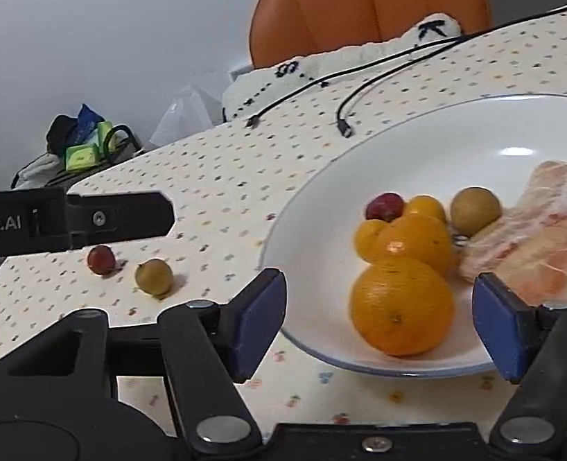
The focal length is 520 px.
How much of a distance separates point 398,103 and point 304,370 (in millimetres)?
295

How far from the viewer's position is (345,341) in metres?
0.224

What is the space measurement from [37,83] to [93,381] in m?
2.327

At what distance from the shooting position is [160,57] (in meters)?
1.883

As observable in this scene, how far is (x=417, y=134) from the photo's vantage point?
0.320 metres

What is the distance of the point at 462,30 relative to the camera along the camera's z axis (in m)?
0.728

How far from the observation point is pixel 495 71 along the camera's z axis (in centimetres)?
42.3

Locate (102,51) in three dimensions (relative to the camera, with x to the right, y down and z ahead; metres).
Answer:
(-0.751, -0.681, 1.907)

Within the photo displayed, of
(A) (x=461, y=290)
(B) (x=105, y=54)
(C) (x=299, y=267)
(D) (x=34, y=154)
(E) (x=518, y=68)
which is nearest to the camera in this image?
(A) (x=461, y=290)

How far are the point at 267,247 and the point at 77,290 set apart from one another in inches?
9.42

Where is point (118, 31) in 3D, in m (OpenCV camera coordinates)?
(-0.667, -0.741, 1.847)

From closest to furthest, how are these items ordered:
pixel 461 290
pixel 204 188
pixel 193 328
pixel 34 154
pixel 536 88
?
pixel 193 328
pixel 461 290
pixel 536 88
pixel 204 188
pixel 34 154

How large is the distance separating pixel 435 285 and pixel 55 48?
7.053ft

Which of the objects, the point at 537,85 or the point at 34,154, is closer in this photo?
the point at 537,85

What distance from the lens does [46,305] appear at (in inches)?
17.23

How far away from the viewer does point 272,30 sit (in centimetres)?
94.2

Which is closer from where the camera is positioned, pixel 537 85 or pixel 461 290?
pixel 461 290

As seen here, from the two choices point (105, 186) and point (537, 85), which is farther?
point (105, 186)

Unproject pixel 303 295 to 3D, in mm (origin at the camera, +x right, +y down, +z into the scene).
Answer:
(9, 33, 260)

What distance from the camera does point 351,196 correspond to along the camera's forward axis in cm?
31.4

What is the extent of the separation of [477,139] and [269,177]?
0.639 ft

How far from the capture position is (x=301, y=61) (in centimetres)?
88.8

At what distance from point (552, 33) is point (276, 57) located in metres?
0.604
